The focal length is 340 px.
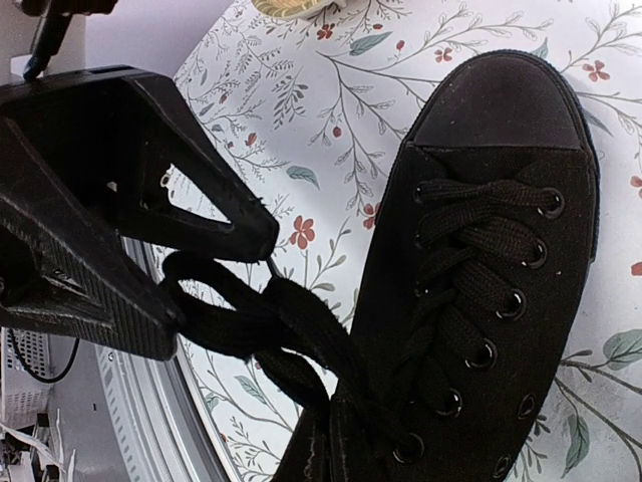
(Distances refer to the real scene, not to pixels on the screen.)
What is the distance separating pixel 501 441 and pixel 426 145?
0.104m

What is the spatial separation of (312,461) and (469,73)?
0.136 metres

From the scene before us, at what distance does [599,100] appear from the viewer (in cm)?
11.4

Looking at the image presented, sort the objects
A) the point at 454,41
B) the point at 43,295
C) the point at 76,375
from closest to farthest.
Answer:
the point at 43,295, the point at 454,41, the point at 76,375

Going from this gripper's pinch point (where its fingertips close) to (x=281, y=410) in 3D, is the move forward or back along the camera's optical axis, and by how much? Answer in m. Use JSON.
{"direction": "forward", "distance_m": 0.081}

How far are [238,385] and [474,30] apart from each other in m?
0.258

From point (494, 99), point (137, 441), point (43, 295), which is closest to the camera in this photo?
point (43, 295)

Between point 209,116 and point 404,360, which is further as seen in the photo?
point 209,116

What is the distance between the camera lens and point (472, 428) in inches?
3.04

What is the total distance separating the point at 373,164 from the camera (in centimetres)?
17.9

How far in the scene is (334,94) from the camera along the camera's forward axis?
0.691ft

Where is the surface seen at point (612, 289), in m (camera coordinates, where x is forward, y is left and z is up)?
(0.100, -0.114, -0.020)

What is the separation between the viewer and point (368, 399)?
8.4 cm

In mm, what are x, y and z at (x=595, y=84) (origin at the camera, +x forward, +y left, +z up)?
(116, -131, 74)

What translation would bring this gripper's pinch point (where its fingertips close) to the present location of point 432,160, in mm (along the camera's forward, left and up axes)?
(23, -38, 81)

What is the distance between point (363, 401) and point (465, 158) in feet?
0.275

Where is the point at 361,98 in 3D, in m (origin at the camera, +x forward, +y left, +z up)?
(0.196, -0.024, 0.086)

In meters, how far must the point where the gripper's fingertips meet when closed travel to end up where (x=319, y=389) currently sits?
0.013

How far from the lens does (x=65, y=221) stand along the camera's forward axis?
0.205 ft

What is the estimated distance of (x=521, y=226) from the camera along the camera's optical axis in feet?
0.281

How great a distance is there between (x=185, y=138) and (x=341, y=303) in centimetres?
11.0

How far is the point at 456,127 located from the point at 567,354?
0.322 feet

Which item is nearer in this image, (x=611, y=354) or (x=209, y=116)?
(x=611, y=354)

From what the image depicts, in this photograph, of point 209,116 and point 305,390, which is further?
point 209,116

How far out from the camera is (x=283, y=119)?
233mm

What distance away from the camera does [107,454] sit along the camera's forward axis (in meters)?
0.284

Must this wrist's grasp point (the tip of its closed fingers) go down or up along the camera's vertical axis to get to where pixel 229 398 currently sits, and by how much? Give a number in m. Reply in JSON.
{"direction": "down", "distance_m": 0.049}
